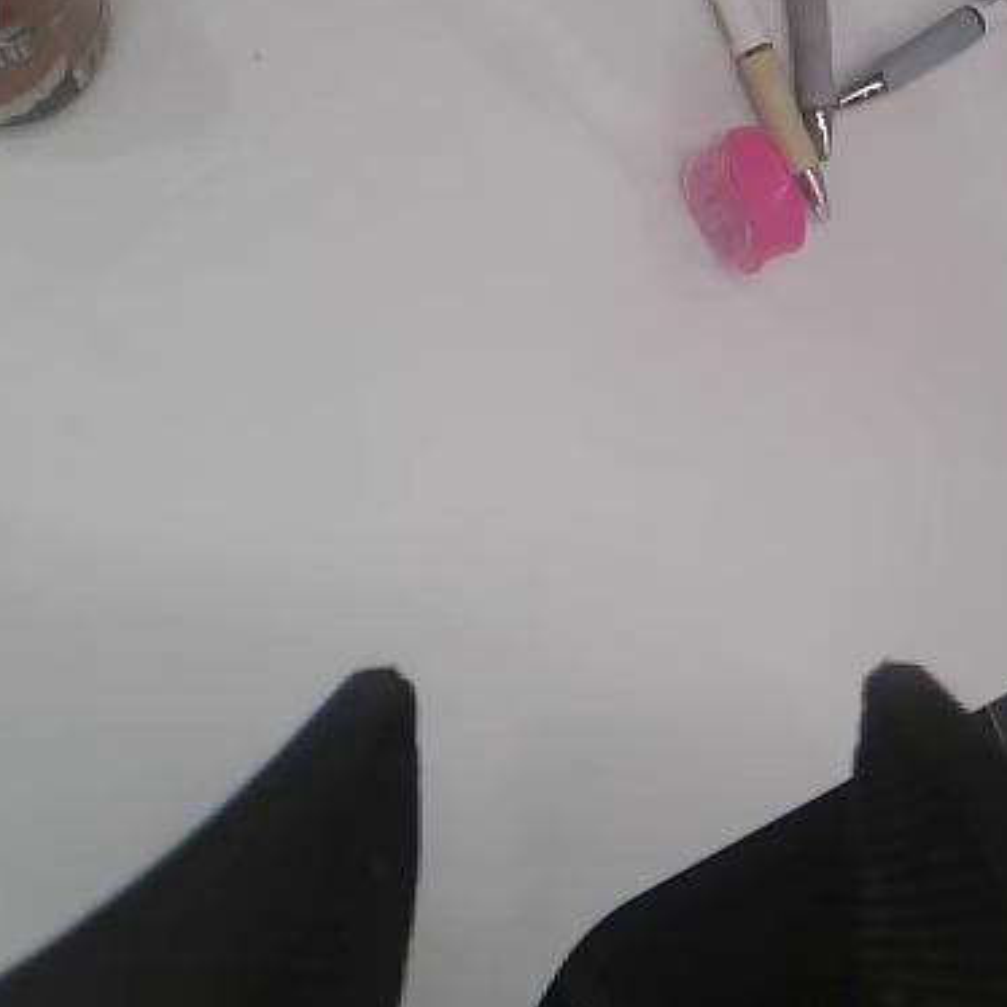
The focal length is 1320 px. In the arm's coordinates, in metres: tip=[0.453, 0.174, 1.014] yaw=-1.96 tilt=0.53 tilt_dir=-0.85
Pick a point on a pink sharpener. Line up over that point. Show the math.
Pink sharpener: at (741, 195)
Where the gripper would land: (399, 614)
Gap right in the picture: about 0.088 m
Gap up in the picture: about 0.116 m
Picture right, in the arm's axes = (cos(yaw), sin(yaw)) = (cos(-1.96), sin(-1.96)) = (-0.379, -0.925)
Picture up, in the arm's axes = (-sin(yaw), cos(yaw)) = (0.925, -0.379)
Move = gap right * picture right + gap up * picture up = 0.088 * (-0.379, -0.925) + 0.116 * (0.925, -0.379) = (0.074, -0.125) m
Goal = tip + move = (0.453, 0.174) + (0.074, -0.125) = (0.527, 0.049) m
Distance to move = sqrt(0.074^2 + (-0.125)^2) = 0.145 m
Lined up before moving (within 0.02 m)? 0.145 >= 0.02, so no
